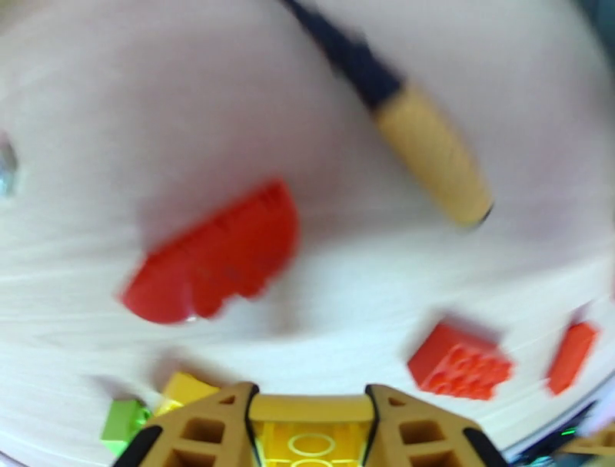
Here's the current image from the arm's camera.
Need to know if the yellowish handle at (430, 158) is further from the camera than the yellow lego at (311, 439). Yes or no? yes
